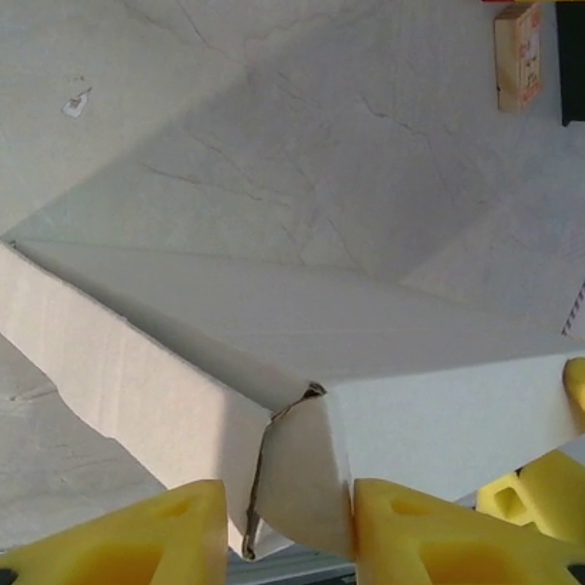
**Question:** Is the small wooden block at x=517, y=46's pixel x-coordinate less than half the image width?
a. yes
b. no
**Answer:** b

**Question:** To extend this photo's scene beyond the small wooden block at x=517, y=46, continuing away from the gripper, should I add canvas on the left or right edge?
a. left
b. right
**Answer:** b

